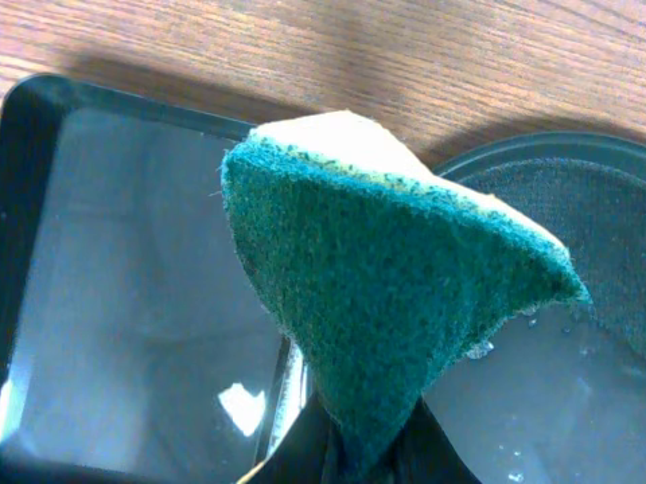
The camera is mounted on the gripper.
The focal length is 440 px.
**Question:** Could you estimate how far the surface at (x=37, y=377) is from the camera in cm?
**Answer:** Approximately 30.9cm.

**Question:** Give me the direct distance from the surface at (x=604, y=426) to the surface at (x=622, y=289). [cm]
**Answer:** Approximately 10.6cm.

**Question:** Need depth of the surface at (x=599, y=379) from the camera. [cm]
**Answer:** Approximately 30.9cm.

**Question:** Is the surface at (x=622, y=289) more distant from the camera than 49cm? Reply YES or NO.
**Answer:** NO.

**Question:** depth of the surface at (x=24, y=215)
[cm]
**Answer:** Approximately 29.3cm.

**Question:** What is the direct line distance between the surface at (x=37, y=377) and the surface at (x=271, y=98) in cm?
**Answer:** Approximately 24.4cm.

